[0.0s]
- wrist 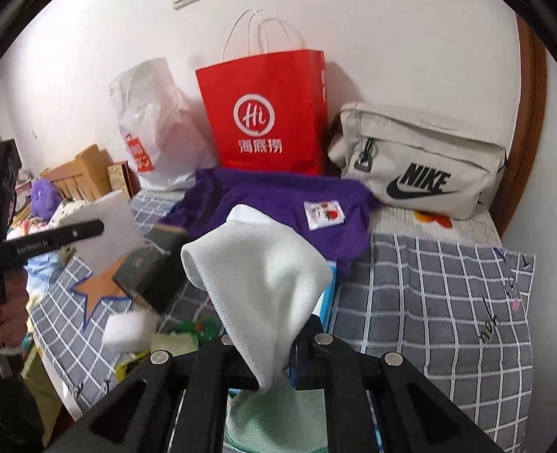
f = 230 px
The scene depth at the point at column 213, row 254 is 7.7cm.
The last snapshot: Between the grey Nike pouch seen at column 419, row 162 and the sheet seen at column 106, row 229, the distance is 45.6cm.
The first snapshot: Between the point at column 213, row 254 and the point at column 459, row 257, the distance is 37.8cm.
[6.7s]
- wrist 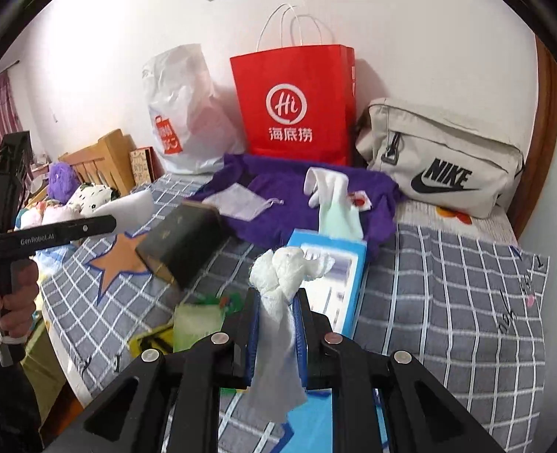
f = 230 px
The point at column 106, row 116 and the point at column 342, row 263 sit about 122.4cm from each other.
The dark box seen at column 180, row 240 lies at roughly 27.5cm from the camera.
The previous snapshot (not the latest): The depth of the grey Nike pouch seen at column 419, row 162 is 31.6cm.
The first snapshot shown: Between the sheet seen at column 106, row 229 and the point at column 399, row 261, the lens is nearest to the sheet seen at column 106, row 229.
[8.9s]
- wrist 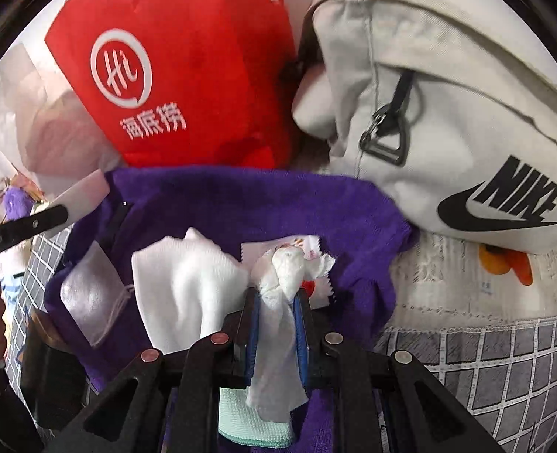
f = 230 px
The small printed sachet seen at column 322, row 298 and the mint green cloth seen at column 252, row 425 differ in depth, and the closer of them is the mint green cloth.
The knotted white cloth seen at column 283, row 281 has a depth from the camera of 11.7cm.
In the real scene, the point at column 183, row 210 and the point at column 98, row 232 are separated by 13.4cm, point to point.
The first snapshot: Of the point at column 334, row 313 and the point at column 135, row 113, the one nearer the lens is the point at column 334, row 313.
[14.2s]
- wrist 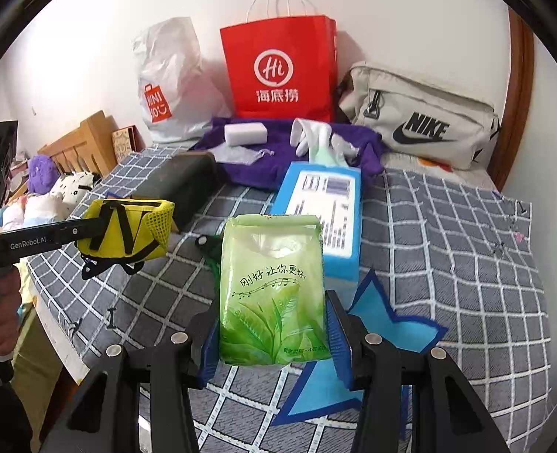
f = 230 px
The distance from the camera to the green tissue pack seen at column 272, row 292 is 9.6cm.
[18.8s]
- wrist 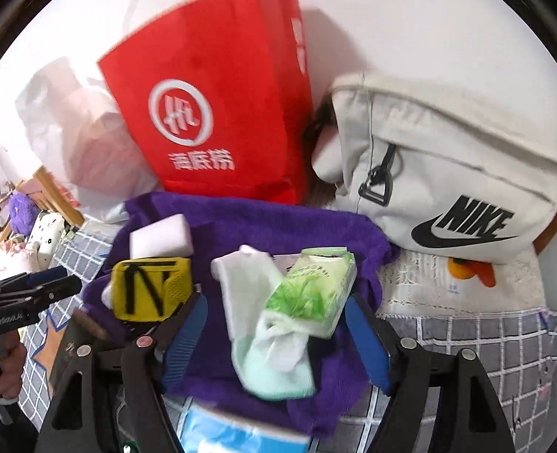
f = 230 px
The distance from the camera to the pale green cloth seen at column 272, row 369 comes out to 15.2cm.
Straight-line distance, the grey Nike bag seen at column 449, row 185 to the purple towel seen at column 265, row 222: 20.5cm.
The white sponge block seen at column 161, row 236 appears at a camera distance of 25.1cm.
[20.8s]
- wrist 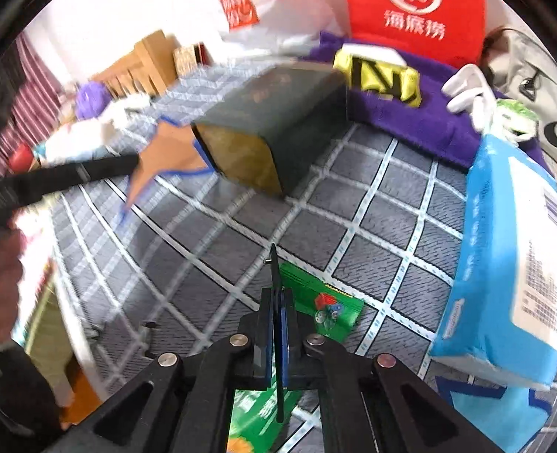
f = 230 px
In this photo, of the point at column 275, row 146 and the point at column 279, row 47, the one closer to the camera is the point at column 275, row 146.
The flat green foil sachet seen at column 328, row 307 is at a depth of 12.5cm.
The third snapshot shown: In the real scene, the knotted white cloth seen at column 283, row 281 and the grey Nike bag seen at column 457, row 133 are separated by 13.3cm, point to point.
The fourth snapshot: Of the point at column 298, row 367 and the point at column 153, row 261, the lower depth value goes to the point at column 298, row 367.
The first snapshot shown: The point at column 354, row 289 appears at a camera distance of 27.4cm.
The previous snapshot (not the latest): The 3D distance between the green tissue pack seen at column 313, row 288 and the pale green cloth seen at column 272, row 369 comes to 7.3cm.
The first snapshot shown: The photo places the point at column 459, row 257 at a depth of 28.0cm.
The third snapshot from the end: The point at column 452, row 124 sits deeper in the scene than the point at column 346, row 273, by 15.0cm.
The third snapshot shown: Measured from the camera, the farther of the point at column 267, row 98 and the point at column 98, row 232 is the point at column 98, row 232.
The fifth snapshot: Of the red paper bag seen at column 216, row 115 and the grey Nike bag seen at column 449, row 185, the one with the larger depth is the red paper bag.
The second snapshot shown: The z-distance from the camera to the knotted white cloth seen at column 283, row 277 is 11.5cm.
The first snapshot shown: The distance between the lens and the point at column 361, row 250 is 27.4cm.
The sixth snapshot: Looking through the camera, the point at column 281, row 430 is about 9.3cm away.
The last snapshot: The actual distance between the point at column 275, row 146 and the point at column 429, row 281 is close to 13.0cm.
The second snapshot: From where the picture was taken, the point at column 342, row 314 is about 18.2cm away.
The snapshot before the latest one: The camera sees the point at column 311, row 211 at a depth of 24.7cm.
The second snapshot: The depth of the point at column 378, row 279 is 26.5cm.
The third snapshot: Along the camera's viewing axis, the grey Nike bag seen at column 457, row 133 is 9.3cm out.
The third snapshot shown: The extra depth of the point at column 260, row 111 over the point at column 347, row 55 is 4.6cm.
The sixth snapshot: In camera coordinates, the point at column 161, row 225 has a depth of 18.2cm.
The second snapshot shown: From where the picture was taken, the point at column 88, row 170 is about 107.0cm away.
